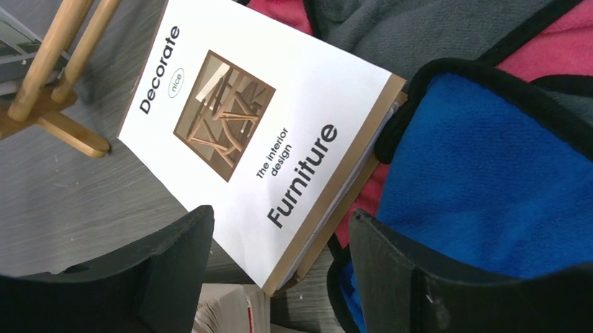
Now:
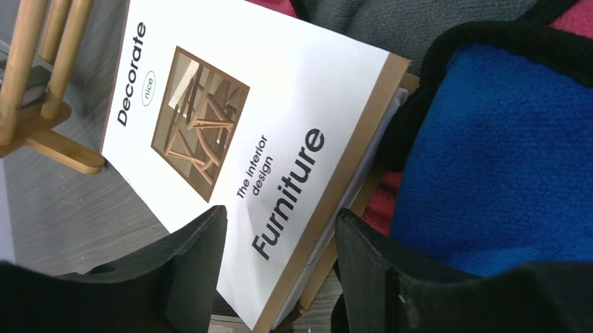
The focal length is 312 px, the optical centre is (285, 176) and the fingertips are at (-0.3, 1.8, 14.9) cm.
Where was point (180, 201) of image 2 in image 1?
[200, 180]
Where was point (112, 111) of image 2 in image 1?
[135, 100]
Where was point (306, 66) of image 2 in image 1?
[325, 77]
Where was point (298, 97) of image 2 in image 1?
[317, 99]
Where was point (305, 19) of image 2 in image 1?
[319, 40]
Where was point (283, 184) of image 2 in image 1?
[299, 167]
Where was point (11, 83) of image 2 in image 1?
[41, 64]
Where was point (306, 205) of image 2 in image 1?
[317, 183]
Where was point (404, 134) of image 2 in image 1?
[394, 133]
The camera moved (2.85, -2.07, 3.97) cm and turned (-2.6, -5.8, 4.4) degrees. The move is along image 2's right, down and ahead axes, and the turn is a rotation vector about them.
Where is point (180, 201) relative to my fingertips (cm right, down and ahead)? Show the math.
In image 1: (200, 180)
Lens distortion: small
With the camera's turn undone = (200, 180) rotated by (2.6, 5.8, -4.4) degrees = (233, 171)
Parallax in x = 233 − 180 = 53 px
Pixels from centre = 233 − 285 = -52 px
Depth = (focal length × move right − pixels from centre × move ahead) / parallax = (312 × 2.85 − (-52) × 3.97) / 53 = (889.2 − (-206.44)) / 53 = 1095.64 / 53 = 20.7 cm
Right of the camera = (x − centre x) × depth / focal length = (180 − 285) × 20.7 / 312 = -7.0 cm
Down from the camera = (y − centre y) × depth / focal length = (201 − 176) × 20.7 / 312 = 1.7 cm
From the fingertips = (right, down, depth) − fingertips = (-7.0, 1.7, 20.7) − (-0.3, 1.8, 14.9) = (-6.7, -0.1, 5.8) cm
Between the fingers? no
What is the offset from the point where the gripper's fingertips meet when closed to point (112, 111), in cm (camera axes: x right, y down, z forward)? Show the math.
In image 1: (135, 100)
Lens distortion: small
With the camera's turn undone = (135, 100) rotated by (2.6, 5.8, -4.4) degrees = (165, 99)
Parallax in x = 165 − 112 = 53 px
Pixels from centre = 165 − 285 = -120 px
Depth = (focal length × move right − pixels from centre × move ahead) / parallax = (312 × 2.85 − (-120) × 3.97) / 53 = (889.2 − (-476.4)) / 53 = 1365.6 / 53 = 25.8 cm
Right of the camera ≈ -14.5 cm
Down from the camera ≈ -5.4 cm
From the fingertips = (right, down, depth) − fingertips = (-14.5, -5.4, 25.8) − (-0.3, 1.8, 14.9) = (-14.2, -7.2, 10.9) cm
Between the fingers? no
